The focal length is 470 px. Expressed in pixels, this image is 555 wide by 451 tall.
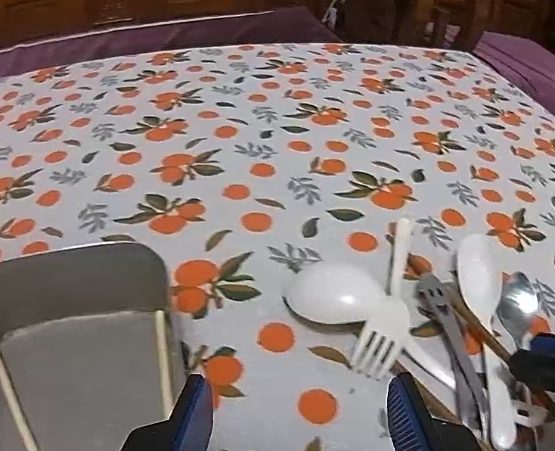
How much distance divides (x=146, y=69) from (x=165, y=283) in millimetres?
425

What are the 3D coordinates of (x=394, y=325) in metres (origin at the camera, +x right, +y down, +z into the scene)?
(0.064, 0.055, 0.246)

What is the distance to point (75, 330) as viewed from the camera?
0.250 m

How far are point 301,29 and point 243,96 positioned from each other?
2.151 ft

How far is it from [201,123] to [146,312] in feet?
0.793

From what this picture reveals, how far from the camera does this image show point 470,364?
24.3cm

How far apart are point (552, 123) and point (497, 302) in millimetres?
395

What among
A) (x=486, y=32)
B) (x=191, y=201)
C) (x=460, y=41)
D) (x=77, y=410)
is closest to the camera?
(x=77, y=410)

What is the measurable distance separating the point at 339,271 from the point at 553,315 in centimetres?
15.9

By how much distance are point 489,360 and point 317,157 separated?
0.771ft

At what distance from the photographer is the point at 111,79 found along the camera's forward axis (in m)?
0.539

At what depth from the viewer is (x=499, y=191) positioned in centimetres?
39.4

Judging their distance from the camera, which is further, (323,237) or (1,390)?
(323,237)

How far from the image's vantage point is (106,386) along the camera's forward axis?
0.224 meters

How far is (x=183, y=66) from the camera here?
572 millimetres

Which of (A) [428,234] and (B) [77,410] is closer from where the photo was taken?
(B) [77,410]

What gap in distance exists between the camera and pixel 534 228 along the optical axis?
35.5 centimetres

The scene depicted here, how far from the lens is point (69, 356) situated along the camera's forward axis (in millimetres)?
236

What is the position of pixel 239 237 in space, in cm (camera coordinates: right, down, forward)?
(-2.7, 0.9, 32.3)

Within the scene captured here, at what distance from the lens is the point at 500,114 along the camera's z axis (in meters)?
0.531

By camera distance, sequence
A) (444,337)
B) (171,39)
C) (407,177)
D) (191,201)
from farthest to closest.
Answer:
(171,39)
(407,177)
(191,201)
(444,337)

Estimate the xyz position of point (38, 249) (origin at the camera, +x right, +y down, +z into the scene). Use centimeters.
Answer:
(-16.9, 1.4, 29.9)

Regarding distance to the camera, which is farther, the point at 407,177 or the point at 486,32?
the point at 486,32
